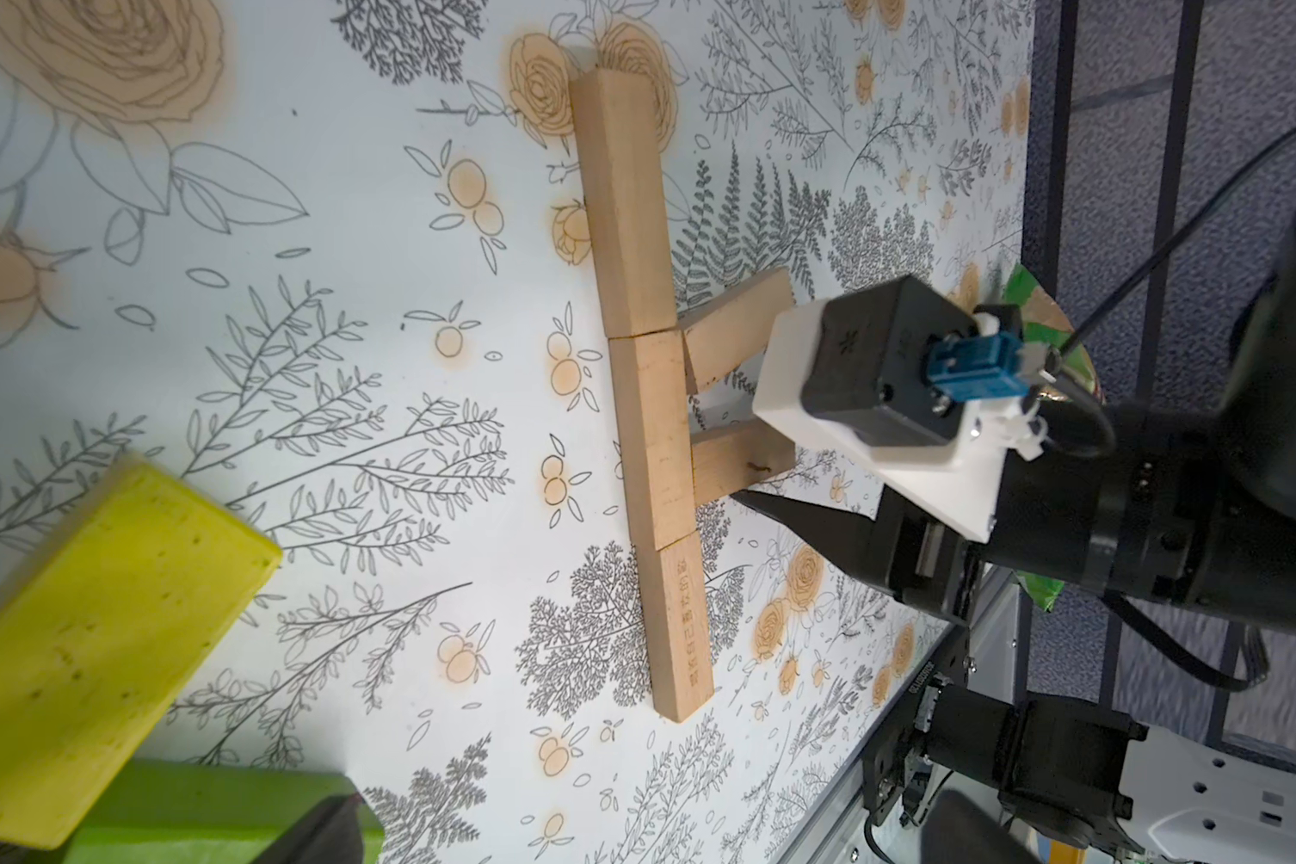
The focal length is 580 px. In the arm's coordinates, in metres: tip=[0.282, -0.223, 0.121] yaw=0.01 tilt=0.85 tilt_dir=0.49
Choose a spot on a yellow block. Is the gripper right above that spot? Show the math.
Yellow block: at (1, 748)
Where the gripper would land: (381, 652)
Gap right in the image ≈ -0.072 m
Gap up in the image ≈ 0.012 m (as if seen from straight overhead; perspective puts the point's pixel below the landing spot)
Image right, in the arm's axes = (cos(yaw), sin(yaw)) = (cos(0.01), sin(0.01)) = (1.000, 0.010)
Image up, in the arm's axes = (-sin(yaw), cos(yaw)) = (-0.010, 1.000)
Move = gap right · image right + gap up · image up = -0.072 · (1.000, 0.010) + 0.012 · (-0.010, 1.000) = (-0.072, 0.011) m
Goal = tip + move = (0.282, -0.223) + (-0.072, 0.011) = (0.210, -0.212) m
Length of the move = √((-0.072)² + 0.011²) = 0.073 m
Lined up (within 0.02 m)? 0.073 ≥ 0.02, so no
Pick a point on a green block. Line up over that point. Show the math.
Green block: at (179, 823)
Where the gripper would land: (381, 652)
Gap right in the image ≈ -0.050 m
Gap up in the image ≈ -0.013 m
Image right, in the arm's axes = (cos(yaw), sin(yaw)) = (cos(0.01), sin(0.01)) = (1.000, 0.010)
Image up, in the arm's axes = (-sin(yaw), cos(yaw)) = (-0.010, 1.000)
Move = gap right · image right + gap up · image up = -0.050 · (1.000, 0.010) + (-0.013) · (-0.010, 1.000) = (-0.050, -0.013) m
Goal = tip + move = (0.282, -0.223) + (-0.050, -0.013) = (0.232, -0.236) m
Length of the move = √((-0.050)² + (-0.013)²) = 0.052 m
Lined up before the move (within 0.02 m)? 0.052 ≥ 0.02, so no
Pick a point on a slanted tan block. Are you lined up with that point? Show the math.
Slanted tan block: at (724, 329)
Where the gripper would land: (381, 652)
Gap right in the image ≈ 0.132 m
Gap up in the image ≈ 0.095 m
Image right, in the arm's axes = (cos(yaw), sin(yaw)) = (cos(0.01), sin(0.01)) = (1.000, 0.010)
Image up, in the arm's axes = (-sin(yaw), cos(yaw)) = (-0.010, 1.000)
Move = gap right · image right + gap up · image up = 0.132 · (1.000, 0.010) + 0.095 · (-0.010, 1.000) = (0.131, 0.096) m
Goal = tip + move = (0.282, -0.223) + (0.131, 0.096) = (0.413, -0.127) m
Length of the move = √(0.131² + 0.096²) = 0.162 m
Lined up (within 0.02 m)? 0.162 ≥ 0.02, so no
